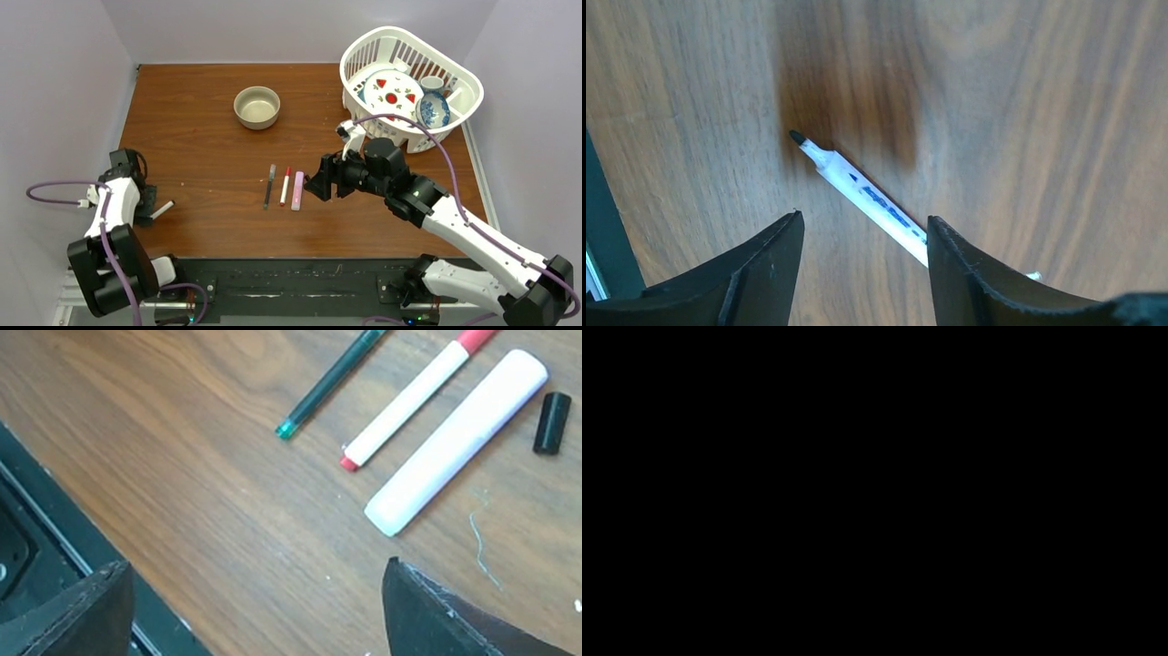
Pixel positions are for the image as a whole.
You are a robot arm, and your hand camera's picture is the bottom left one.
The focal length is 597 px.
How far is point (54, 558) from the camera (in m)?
0.454
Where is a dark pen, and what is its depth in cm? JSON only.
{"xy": [360, 347], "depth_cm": 35.5}
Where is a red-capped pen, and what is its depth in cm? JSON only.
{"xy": [425, 383], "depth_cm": 33.1}
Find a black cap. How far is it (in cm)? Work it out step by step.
Pixel: (552, 424)
Edges: (543, 454), (559, 392)
Apparent size = √((559 - 543)² + (454 - 392)²) = 64 px
Real size ≈ 3.2 cm
Depth = focal length × real size / apparent size = 597 × 3.2 / 64 = 29.9 cm
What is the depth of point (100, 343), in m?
0.468
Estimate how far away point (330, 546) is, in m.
0.353
